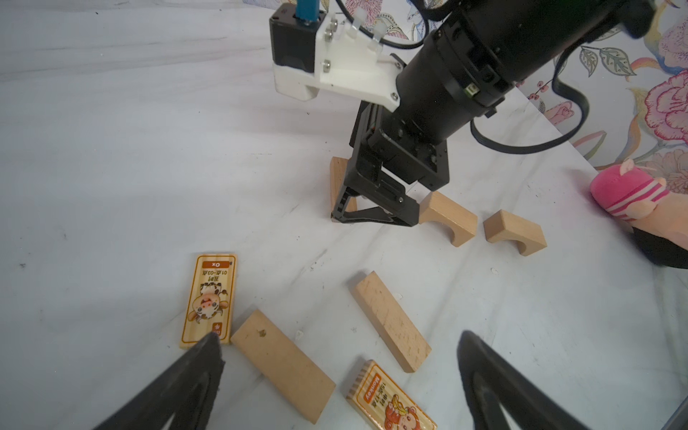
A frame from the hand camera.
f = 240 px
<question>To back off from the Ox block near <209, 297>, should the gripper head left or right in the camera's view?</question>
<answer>Right.</answer>
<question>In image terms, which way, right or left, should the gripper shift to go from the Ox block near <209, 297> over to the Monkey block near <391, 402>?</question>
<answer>Right.</answer>
